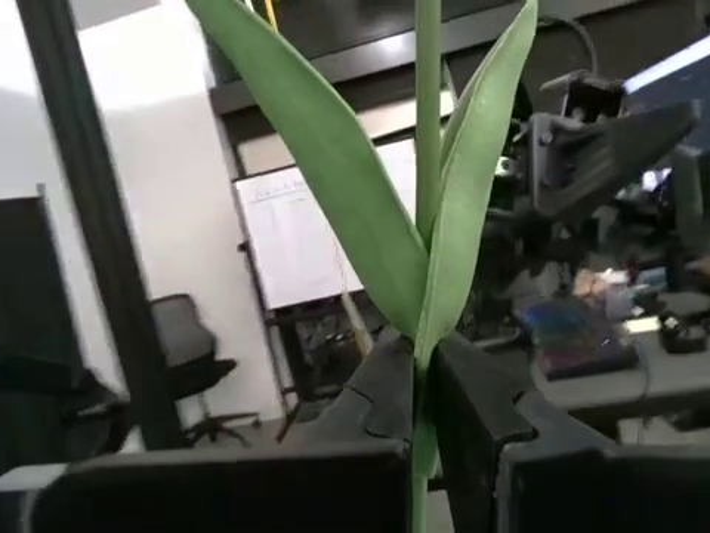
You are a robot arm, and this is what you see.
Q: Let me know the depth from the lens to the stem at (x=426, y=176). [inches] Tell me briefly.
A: The stem at (x=426, y=176) sits 4.1 inches from the camera.
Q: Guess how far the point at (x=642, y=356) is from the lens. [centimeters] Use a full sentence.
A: From the viewpoint of this photo, the point at (x=642, y=356) is 82.1 centimeters away.
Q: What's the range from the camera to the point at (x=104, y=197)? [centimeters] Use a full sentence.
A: Seen from the camera, the point at (x=104, y=197) lies at a depth of 45.2 centimeters.
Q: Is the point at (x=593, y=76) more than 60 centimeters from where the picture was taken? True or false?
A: false
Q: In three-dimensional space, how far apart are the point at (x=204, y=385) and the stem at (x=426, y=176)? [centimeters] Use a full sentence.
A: The straight-line distance between the point at (x=204, y=385) and the stem at (x=426, y=176) is 337.6 centimeters.
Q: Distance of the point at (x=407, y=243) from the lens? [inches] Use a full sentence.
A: The camera sees the point at (x=407, y=243) at a depth of 4.1 inches.
